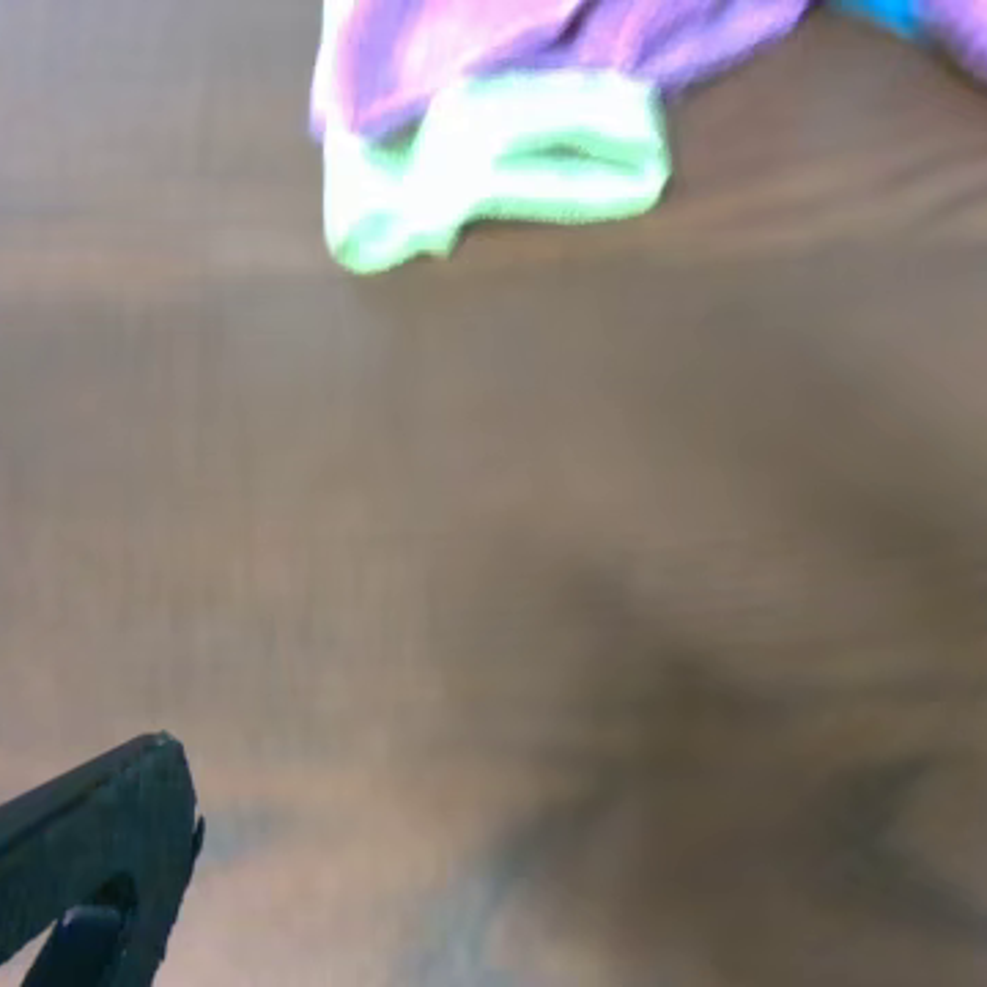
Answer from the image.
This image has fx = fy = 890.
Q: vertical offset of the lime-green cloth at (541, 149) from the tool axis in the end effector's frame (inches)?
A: up by 2.0
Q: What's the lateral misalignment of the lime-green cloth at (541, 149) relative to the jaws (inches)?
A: left by 1.1
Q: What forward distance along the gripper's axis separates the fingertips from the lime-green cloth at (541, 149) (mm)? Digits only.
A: 256
